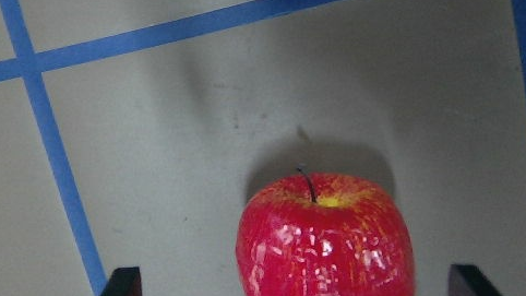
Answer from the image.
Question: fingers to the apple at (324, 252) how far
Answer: 4.1cm

